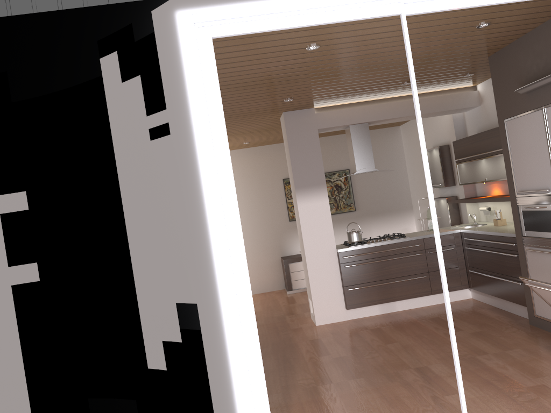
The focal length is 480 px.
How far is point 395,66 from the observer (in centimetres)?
457

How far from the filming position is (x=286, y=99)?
5.24 m

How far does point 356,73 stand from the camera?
4610 millimetres

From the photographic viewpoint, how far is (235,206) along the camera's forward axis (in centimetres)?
248

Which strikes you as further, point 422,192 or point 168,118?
point 422,192

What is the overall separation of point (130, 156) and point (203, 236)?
0.55 m

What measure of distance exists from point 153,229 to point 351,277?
3.90 meters

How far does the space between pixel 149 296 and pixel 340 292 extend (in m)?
3.90

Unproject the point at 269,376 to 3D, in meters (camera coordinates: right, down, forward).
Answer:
(-0.06, 1.58, 4.45)

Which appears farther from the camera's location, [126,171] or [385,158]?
[385,158]

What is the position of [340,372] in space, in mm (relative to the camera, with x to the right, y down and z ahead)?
(582, 1483, 4250)

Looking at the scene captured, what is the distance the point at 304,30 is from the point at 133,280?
199 centimetres

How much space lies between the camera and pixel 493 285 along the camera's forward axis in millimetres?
5424

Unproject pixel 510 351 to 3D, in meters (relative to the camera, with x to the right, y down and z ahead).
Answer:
(2.03, 1.26, 4.12)

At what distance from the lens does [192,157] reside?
2.44 m

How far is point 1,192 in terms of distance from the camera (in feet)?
7.75

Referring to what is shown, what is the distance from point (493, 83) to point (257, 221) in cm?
504

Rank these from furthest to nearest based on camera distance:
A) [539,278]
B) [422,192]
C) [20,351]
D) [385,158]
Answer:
[385,158], [422,192], [539,278], [20,351]

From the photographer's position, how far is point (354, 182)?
29.5 feet

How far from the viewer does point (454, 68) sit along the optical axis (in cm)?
500

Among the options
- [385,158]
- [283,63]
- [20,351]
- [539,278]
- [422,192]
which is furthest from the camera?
[385,158]

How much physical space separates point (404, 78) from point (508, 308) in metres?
2.78
